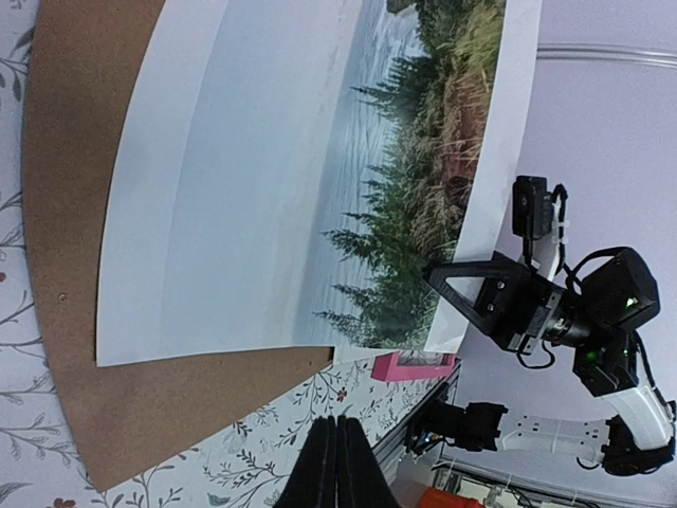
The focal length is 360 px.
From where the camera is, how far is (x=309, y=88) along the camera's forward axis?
226 millimetres

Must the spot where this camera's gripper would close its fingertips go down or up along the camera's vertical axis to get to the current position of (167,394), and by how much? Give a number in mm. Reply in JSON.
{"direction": "down", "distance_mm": 32}

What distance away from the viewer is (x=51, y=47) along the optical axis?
0.350ft

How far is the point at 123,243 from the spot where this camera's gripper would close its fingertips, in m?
0.13

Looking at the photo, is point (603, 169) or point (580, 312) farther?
point (603, 169)

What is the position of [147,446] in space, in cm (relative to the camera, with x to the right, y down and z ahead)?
(-10.9, 11.5, 16.9)

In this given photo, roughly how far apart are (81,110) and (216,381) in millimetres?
173

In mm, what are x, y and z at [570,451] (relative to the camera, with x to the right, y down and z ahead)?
(367, 316, 418)

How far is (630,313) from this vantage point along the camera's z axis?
0.793 ft

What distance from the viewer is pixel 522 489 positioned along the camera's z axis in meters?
0.68

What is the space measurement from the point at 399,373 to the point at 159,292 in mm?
331

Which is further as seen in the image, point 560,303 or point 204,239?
point 560,303

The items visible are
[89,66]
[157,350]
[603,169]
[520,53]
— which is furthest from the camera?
[603,169]

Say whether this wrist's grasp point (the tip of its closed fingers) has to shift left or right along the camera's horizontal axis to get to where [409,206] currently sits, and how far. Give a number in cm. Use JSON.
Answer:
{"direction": "right", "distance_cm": 5.8}

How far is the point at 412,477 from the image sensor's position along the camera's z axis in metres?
0.64

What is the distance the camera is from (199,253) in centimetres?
19.2

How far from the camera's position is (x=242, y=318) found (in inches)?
8.81

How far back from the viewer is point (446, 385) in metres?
0.69

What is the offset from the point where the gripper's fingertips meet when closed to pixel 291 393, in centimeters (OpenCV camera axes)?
(-3.7, 6.8, 18.8)

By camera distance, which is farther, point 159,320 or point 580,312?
point 580,312

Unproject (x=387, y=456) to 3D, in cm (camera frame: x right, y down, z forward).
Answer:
(8.1, 32.1, 49.0)

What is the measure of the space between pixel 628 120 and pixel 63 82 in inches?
35.22

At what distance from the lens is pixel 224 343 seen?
214 mm

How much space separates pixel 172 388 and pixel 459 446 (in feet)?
1.83

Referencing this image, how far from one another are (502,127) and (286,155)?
0.18 metres

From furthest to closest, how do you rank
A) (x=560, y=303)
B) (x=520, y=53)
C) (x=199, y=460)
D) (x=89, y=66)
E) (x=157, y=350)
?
(x=560, y=303), (x=520, y=53), (x=199, y=460), (x=157, y=350), (x=89, y=66)

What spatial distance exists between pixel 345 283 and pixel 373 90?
0.15 m
